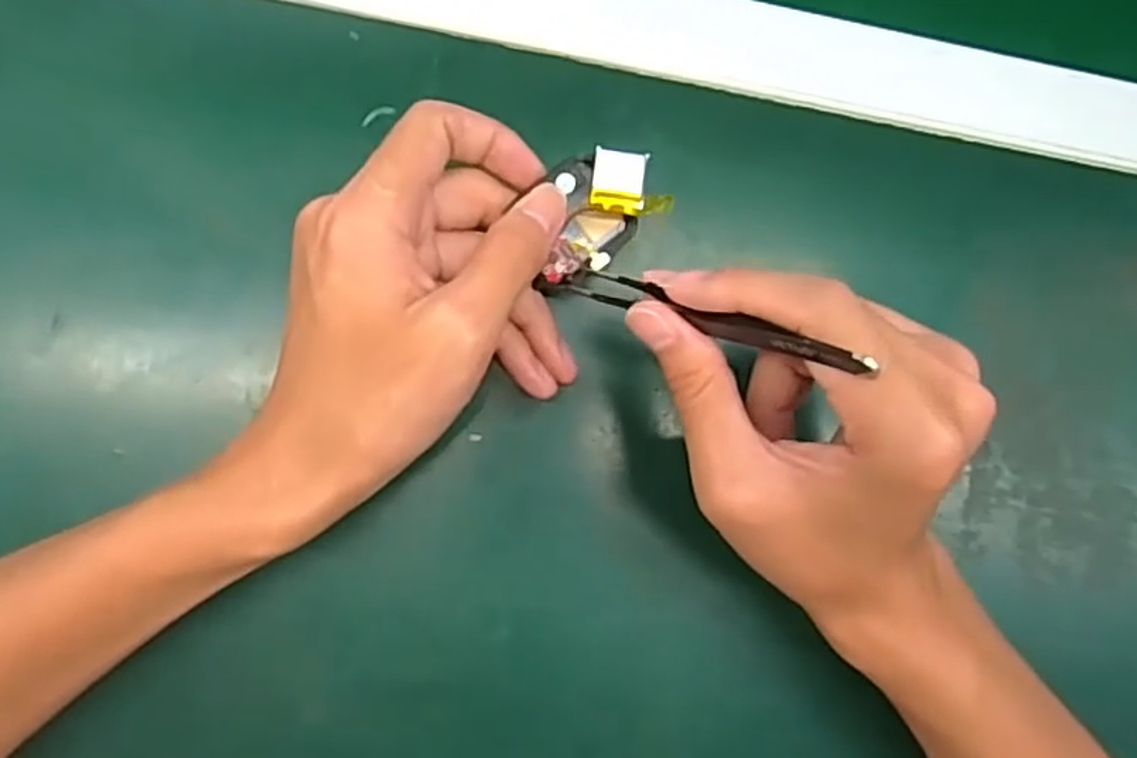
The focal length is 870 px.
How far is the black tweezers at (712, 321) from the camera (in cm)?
26.9
